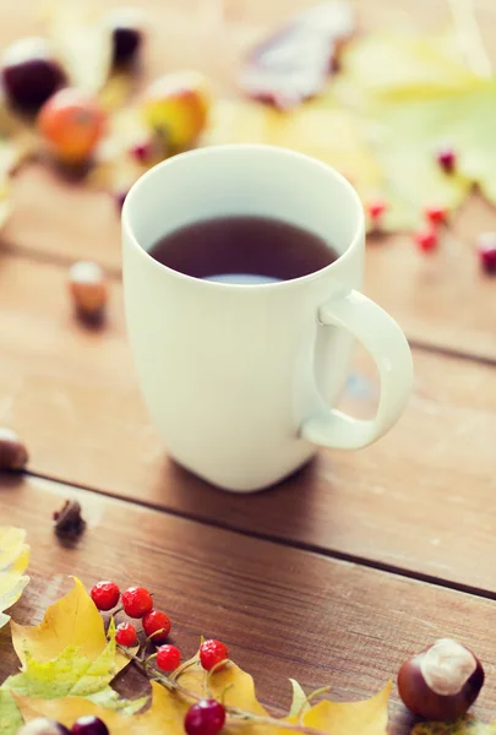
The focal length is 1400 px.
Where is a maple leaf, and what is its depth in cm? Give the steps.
Position in the image: (65, 631)
Opposite edges: (12, 640), (103, 624)
Span in pixels = sqrt((103 - 12)**2 + (640 - 624)**2) = 92 px
Actual span ~ 3.2 cm
Depth = focal length * actual span / span in pixels = 1400 * 3.2 / 92 = 48.7 cm
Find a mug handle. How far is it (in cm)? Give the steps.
Position in the image: (387, 368)
Opposite edges: (354, 448), (374, 303)
Span in pixels = sqrt((374 - 354)**2 + (448 - 303)**2) = 146 px
Actual span ~ 5.1 cm
Depth = focal length * actual span / span in pixels = 1400 * 5.1 / 146 = 48.9 cm
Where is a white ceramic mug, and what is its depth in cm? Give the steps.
Position in the image: (260, 333)
Opposite edges: (218, 147), (284, 475)
Span in pixels = sqrt((284 - 218)**2 + (475 - 147)**2) = 335 px
Actual span ~ 12.2 cm
Depth = focal length * actual span / span in pixels = 1400 * 12.2 / 335 = 51.0 cm
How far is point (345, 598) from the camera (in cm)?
50.6
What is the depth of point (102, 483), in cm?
54.8
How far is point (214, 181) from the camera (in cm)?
54.5
